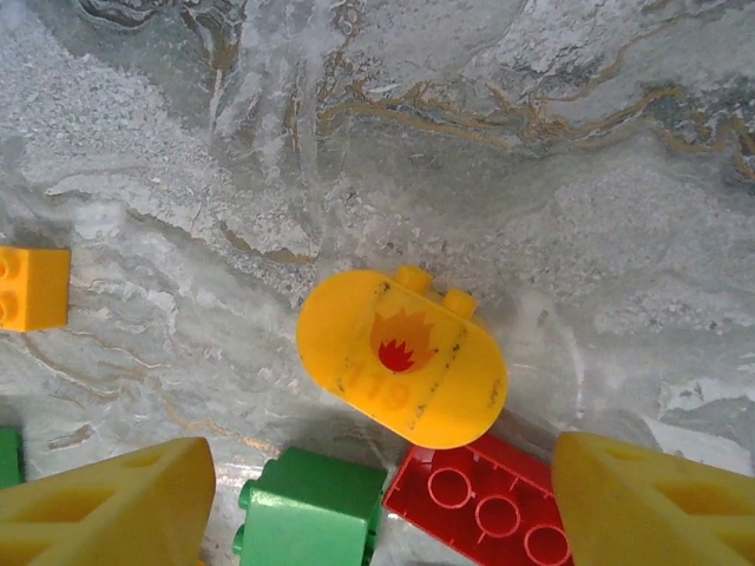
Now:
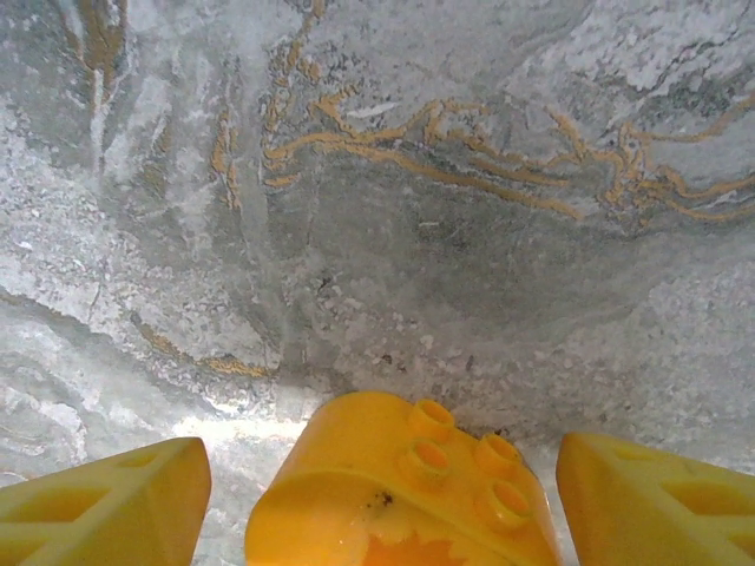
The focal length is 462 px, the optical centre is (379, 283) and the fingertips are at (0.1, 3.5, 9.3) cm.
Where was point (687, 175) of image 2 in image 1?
[570, 120]
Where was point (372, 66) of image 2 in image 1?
[384, 63]
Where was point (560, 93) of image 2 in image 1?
[494, 75]
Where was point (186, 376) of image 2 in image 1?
[254, 266]
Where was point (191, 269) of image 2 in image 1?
[265, 190]
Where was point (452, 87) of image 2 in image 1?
[431, 74]
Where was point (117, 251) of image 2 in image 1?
[216, 181]
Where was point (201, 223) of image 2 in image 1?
[274, 160]
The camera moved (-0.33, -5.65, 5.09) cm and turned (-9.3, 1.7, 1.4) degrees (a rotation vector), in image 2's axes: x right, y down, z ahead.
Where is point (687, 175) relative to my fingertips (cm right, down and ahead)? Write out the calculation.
In image 1: (570, 120)
Lens distortion: small
Without the rotation = (570, 120) rotated by (9.3, -1.7, -1.4) degrees = (563, 27)
Disparity in y = 27 - 175 = -148 px
Pixels from centre = 27 - 283 = -256 px
Depth = (focal length * move down - pixels from centre * move ahead) / disparity = (462 * (-5.65) - (-256) * 5.09) / (-148) = (-2610.3 - (-1303.04)) / (-148) = -1307.26 / (-148) = 8.8 cm
Right of the camera = (x - centre x) * depth / focal length = (687 - 379) * 8.8 / 462 = 5.9 cm
Down from the camera = (y - centre y) * depth / focal length = (175 - 283) * 8.8 / 462 = -2.1 cm
Offset = (right, down, depth) - fingertips = (5.9, -2.1, 8.8) - (0.1, 3.5, 9.3) = (5.8, -5.6, -0.5) cm
Would the fingertips close on that exact spot? no
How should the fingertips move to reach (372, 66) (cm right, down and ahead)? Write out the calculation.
In image 1: (384, 63)
Lens distortion: small
Without the rotation = (384, 63) rotated by (9.3, -1.7, -1.4) degrees = (363, -38)
Disparity in y = -38 - 66 = -104 px
Pixels from centre = -38 - 283 = -321 px
Depth = (focal length * move down - pixels from centre * move ahead) / disparity = (462 * (-5.65) - (-321) * 5.09) / (-104) = (-2610.3 - (-1633.89)) / (-104) = -976.41 / (-104) = 9.4 cm
Right of the camera = (x - centre x) * depth / focal length = (372 - 379) * 9.4 / 462 = -0.1 cm
Down from the camera = (y - centre y) * depth / focal length = (66 - 283) * 9.4 / 462 = -4.4 cm
Offset = (right, down, depth) - fingertips = (-0.1, -4.4, 9.4) - (0.1, 3.5, 9.3) = (-0.2, -7.9, 0.1) cm
Would the fingertips close on that exact spot? no
